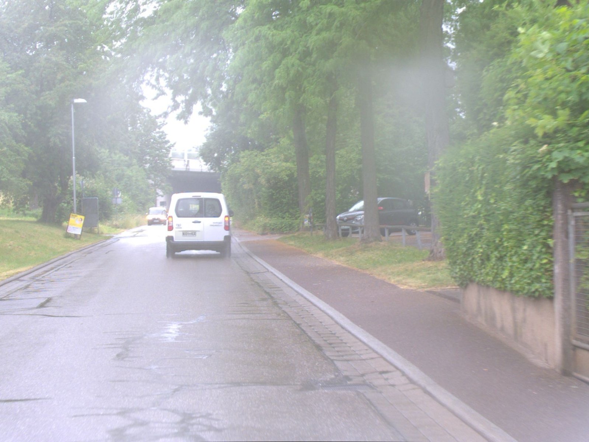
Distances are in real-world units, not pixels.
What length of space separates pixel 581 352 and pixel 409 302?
24.1ft

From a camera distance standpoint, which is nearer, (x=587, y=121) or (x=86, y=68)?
(x=587, y=121)

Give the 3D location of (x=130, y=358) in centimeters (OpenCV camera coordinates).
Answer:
(-161, 134, 1237)

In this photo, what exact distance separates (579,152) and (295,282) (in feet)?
44.2

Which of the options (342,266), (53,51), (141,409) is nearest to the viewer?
(141,409)

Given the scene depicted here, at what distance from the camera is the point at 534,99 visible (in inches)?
490

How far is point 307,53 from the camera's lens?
28.5 metres

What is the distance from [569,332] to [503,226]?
6.52 ft

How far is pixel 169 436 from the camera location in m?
8.30

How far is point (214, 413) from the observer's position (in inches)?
363

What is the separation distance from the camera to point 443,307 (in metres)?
16.3

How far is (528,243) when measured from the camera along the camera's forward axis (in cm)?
1117

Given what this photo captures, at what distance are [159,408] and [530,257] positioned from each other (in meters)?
3.69

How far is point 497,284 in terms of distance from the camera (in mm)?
13051

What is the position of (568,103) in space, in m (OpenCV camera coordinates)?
(2.31, -0.98, 10.60)

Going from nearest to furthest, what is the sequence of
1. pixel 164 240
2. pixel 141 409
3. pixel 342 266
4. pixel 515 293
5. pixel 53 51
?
pixel 141 409
pixel 515 293
pixel 342 266
pixel 164 240
pixel 53 51

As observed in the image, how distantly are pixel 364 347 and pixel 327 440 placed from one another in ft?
16.3

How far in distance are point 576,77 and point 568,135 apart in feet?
6.99

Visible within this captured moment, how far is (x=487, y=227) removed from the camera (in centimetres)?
1301

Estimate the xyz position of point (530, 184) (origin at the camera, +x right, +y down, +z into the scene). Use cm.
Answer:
(202, -31, 1079)

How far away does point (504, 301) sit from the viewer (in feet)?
43.1

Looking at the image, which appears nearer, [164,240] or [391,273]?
[391,273]

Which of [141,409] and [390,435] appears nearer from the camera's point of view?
[390,435]
